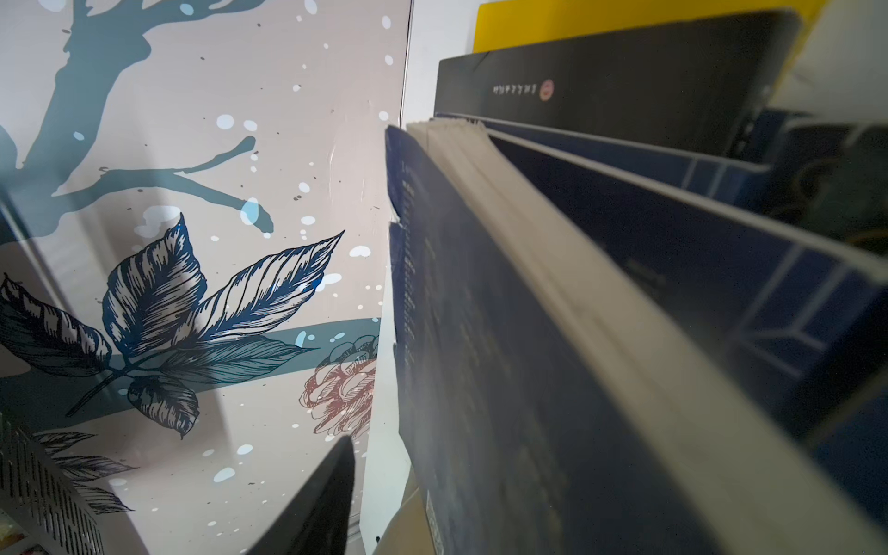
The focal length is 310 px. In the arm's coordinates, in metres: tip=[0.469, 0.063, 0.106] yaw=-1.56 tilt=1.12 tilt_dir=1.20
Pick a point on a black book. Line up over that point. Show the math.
Black book: pixel (625, 81)
Where the gripper would land: (562, 409)
Offset right in the image ≈ 0.017 m
Offset up in the image ≈ 0.103 m
Image right, in the arm's axes = (cos(yaw), sin(yaw)) = (cos(-1.56), sin(-1.56)) = (0.011, -1.000)
Image up, in the arm's axes = (-sin(yaw), cos(yaw)) = (1.000, 0.011)
Move = offset right · image right + offset up · image up = 0.017 · (0.011, -1.000) + 0.103 · (1.000, 0.011) = (0.103, -0.016) m
Target = tip + move = (0.469, 0.063) + (0.103, -0.016) = (0.572, 0.047) m
Distance to move = √(0.103² + (-0.016)²) = 0.104 m
Lined up to begin with (within 0.02 m)? 0.104 ≥ 0.02, so no
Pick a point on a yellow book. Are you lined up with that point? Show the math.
Yellow book: pixel (552, 19)
Where the gripper would land: (562, 409)
Offset right in the image ≈ -0.030 m
Offset up in the image ≈ 0.148 m
Image right, in the arm's axes = (cos(yaw), sin(yaw)) = (cos(-1.56), sin(-1.56)) = (0.011, -1.000)
Image up, in the arm's axes = (-sin(yaw), cos(yaw)) = (1.000, 0.011)
Move = offset right · image right + offset up · image up = -0.030 · (0.011, -1.000) + 0.148 · (1.000, 0.011) = (0.148, 0.032) m
Target = tip + move = (0.469, 0.063) + (0.148, 0.032) = (0.617, 0.095) m
Distance to move = √(0.148² + 0.032²) = 0.151 m
Lined up (within 0.02 m)? 0.151 ≥ 0.02, so no
